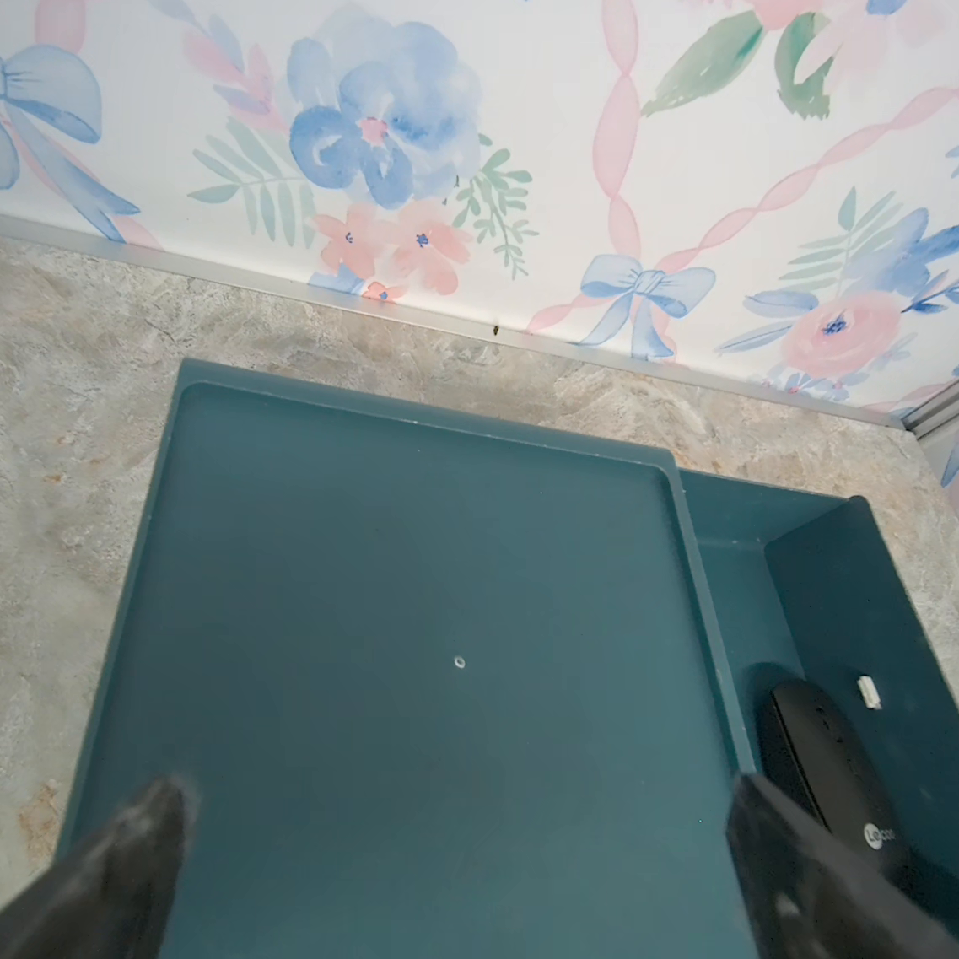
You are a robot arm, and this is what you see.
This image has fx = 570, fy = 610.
For the fingertips to be even with the black mouse, the arm must advance 0.13 metres.
The left-right offset of the black mouse with respect to the end effector is 0.17 metres right.
